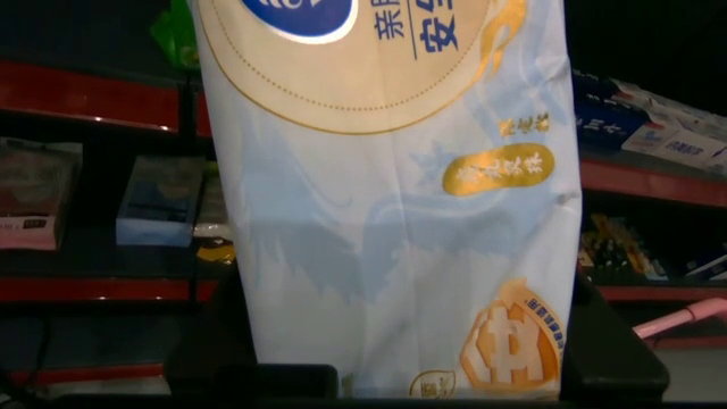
**Checking: how far is the point at <116, 43> from my camera right now (cm)? Roughly is fine. Say it as you would aloud.**
Thirty-five centimetres

**Checking: how far is the point at <633, 253> from my camera right now (cm)? Roughly is fine. Say it as you would aloud.**
One hundred eight centimetres

**Checking: how far is the point at <686, 377> from my camera right now (cm)? Roughly is fine. Say it as you would aloud.**
One hundred forty-nine centimetres

